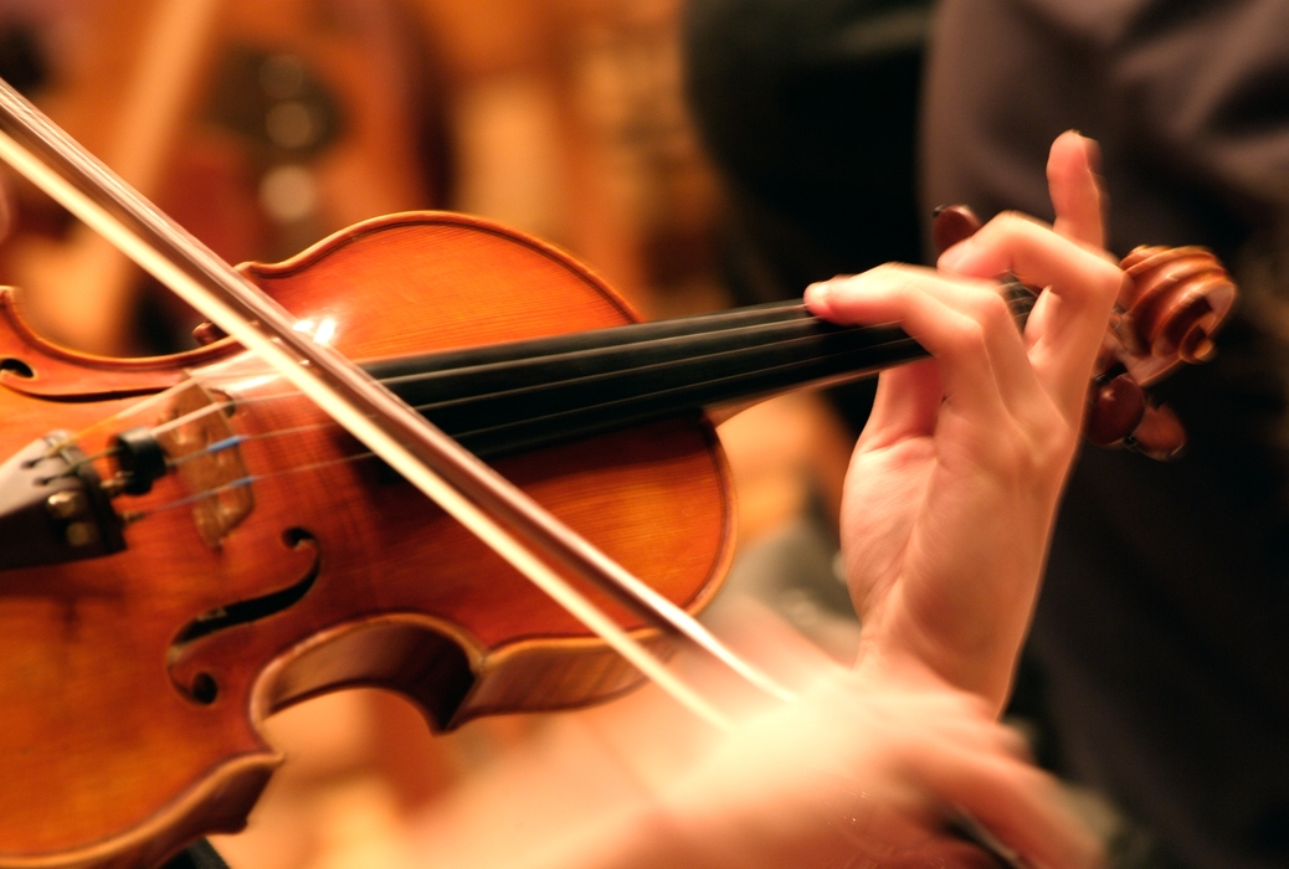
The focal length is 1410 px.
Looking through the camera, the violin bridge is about 15.9 inches away.
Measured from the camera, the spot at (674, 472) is 18.9 inches away.
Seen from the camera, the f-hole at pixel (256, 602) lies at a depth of 15.9 inches.
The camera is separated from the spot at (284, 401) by 16.8 inches.
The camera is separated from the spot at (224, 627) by 15.6 inches.
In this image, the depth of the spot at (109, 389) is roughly 16.0 inches.
